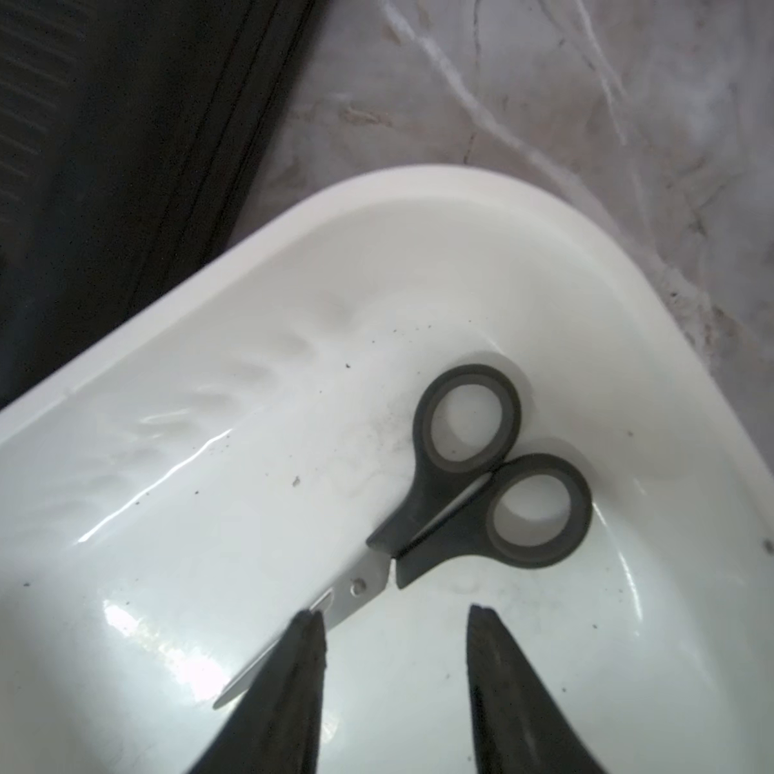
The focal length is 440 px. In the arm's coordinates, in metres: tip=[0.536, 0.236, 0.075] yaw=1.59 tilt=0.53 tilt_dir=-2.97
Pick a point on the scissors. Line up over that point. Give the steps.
Scissors: pixel (408, 541)
Spot straight below the gripper: (412, 560)
Gap right in the picture ≈ -0.001 m
Gap up in the picture ≈ 0.005 m
Picture right, in the arm's axes = (cos(yaw), sin(yaw)) = (cos(1.59), sin(1.59)) = (-0.019, 1.000)
Picture up, in the arm's axes = (-sin(yaw), cos(yaw)) = (-1.000, -0.019)
Move = gap right * picture right + gap up * picture up = -0.001 * (-0.019, 1.000) + 0.005 * (-1.000, -0.019) = (-0.005, -0.001) m
Target = tip + move = (0.536, 0.236) + (-0.005, -0.001) = (0.531, 0.235) m
Length of the move = sqrt((-0.005)^2 + (-0.001)^2) = 0.005 m
Lined up before the move (within 0.02 m)? 0.005 < 0.02, so yes
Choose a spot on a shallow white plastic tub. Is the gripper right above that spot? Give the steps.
Shallow white plastic tub: pixel (26, 622)
Spot straight below the gripper: (412, 560)
Gap right in the picture ≈ -0.141 m
Gap up in the picture ≈ -0.027 m
Picture right, in the arm's axes = (cos(yaw), sin(yaw)) = (cos(1.59), sin(1.59)) = (-0.019, 1.000)
Picture up, in the arm's axes = (-sin(yaw), cos(yaw)) = (-1.000, -0.019)
Move = gap right * picture right + gap up * picture up = -0.141 * (-0.019, 1.000) + (-0.027) * (-1.000, -0.019) = (0.030, -0.140) m
Target = tip + move = (0.536, 0.236) + (0.030, -0.140) = (0.566, 0.096) m
Length of the move = sqrt(0.030^2 + (-0.140)^2) = 0.143 m
Lined up (within 0.02 m)? 0.143 >= 0.02, so no
